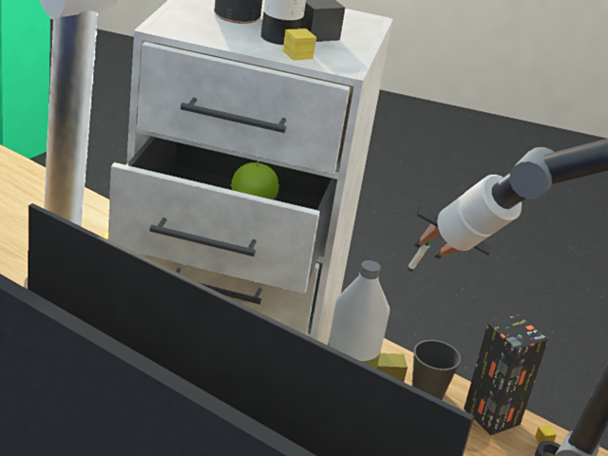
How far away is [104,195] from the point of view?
358.2cm

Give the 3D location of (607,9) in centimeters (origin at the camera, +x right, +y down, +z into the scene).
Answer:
(124.9, -89.7, 431.5)

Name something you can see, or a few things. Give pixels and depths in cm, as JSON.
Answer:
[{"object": "cup", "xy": [434, 367], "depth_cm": 190.0}, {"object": "cube", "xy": [299, 44], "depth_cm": 150.5}]

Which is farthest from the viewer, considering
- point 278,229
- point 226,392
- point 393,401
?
point 278,229

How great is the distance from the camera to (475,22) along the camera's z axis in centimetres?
445.6

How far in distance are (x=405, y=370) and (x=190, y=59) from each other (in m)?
0.69

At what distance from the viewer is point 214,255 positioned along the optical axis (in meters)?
1.55

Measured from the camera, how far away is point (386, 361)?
6.117ft

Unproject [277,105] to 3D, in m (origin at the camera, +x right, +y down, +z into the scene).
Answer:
(-0.038, -0.177, 1.521)

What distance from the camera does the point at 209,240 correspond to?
59.00 inches

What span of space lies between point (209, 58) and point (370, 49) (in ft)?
0.83

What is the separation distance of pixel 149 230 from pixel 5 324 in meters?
0.34

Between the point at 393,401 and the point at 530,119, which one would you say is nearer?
the point at 393,401

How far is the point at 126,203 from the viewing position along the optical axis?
5.052ft

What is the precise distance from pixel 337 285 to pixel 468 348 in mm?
1323

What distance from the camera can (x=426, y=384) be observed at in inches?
72.46

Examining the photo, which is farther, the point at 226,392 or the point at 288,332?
the point at 226,392

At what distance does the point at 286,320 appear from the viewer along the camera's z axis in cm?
170.4
